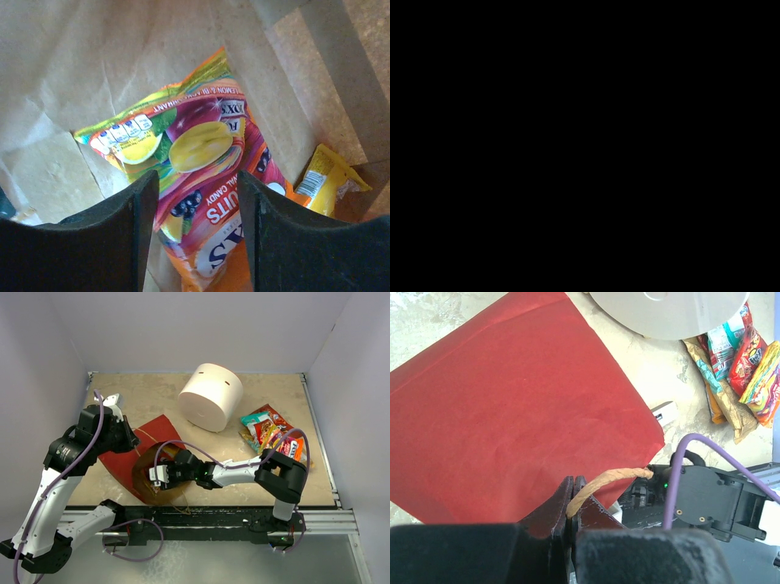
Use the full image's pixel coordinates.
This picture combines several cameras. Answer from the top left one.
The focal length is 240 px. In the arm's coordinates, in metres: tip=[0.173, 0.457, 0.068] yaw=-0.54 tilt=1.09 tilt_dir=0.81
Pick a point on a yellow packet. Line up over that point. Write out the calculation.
Yellow packet: at (329, 176)
Going straight down, the gripper lands at: (172, 177)
Offset right in the image: about 0.150 m
Offset up in the image: about 0.000 m
Image right, in the arm's axes = (cos(yaw), sin(yaw)) = (cos(-0.54), sin(-0.54)) = (0.858, -0.514)
Image up, in the arm's axes = (-sin(yaw), cos(yaw)) = (0.514, 0.858)
Move = offset right * image right + offset up * image up = 0.150 * (0.858, -0.514) + 0.000 * (0.514, 0.858) = (0.129, -0.077) m
Goal = tip + move = (0.173, 0.457) + (0.129, -0.077) = (0.302, 0.380) m
Length of the move = sqrt(0.129^2 + (-0.077)^2) = 0.150 m
Lined up already (within 0.02 m)? 0.150 >= 0.02, so no
